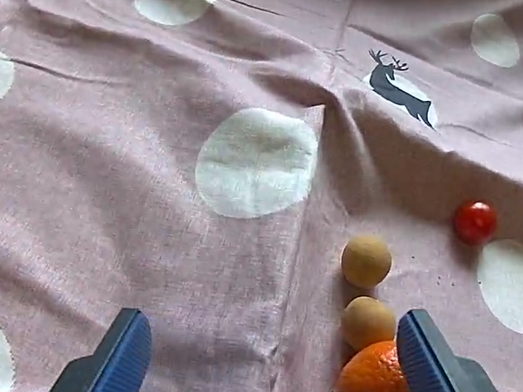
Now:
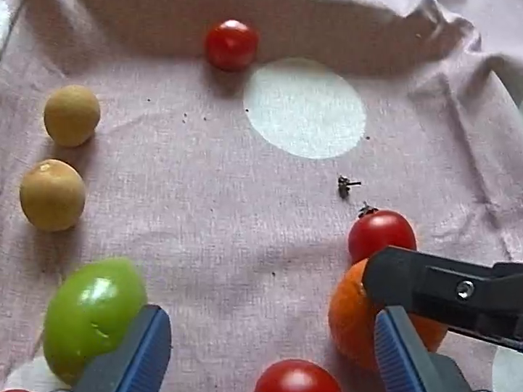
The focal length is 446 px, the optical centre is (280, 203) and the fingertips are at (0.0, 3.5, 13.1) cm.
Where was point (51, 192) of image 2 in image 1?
[368, 334]
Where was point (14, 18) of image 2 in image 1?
[318, 148]
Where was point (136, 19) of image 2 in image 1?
[407, 176]
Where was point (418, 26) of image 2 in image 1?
out of view
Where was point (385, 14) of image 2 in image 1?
out of view
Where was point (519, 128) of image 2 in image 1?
out of view
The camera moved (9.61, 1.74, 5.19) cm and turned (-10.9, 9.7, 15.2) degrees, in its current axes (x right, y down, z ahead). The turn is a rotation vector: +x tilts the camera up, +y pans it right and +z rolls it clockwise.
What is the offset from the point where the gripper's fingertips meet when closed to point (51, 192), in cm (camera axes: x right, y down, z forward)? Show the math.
In image 1: (368, 334)
Lens distortion: too large to triangulate
Depth by eye ≈ 14.3 cm
Right of the camera ≈ -8.1 cm
Down from the camera ≈ -0.4 cm
From the fingertips = (right, down, depth) − fingertips = (-8.1, -0.4, 14.3) − (0.0, 3.5, 13.1) = (-8.1, -3.9, 1.2) cm
If I closed now, would that point be between the fingertips? no
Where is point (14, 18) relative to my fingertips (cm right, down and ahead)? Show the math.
In image 1: (318, 148)
Lens distortion: too large to triangulate
Depth by eye ≈ 17.5 cm
Right of the camera ≈ -12.9 cm
Down from the camera ≈ -9.0 cm
From the fingertips = (right, down, depth) − fingertips = (-12.9, -9.0, 17.5) − (0.0, 3.5, 13.1) = (-12.9, -12.5, 4.4) cm
If I closed now, would that point be between the fingertips? no
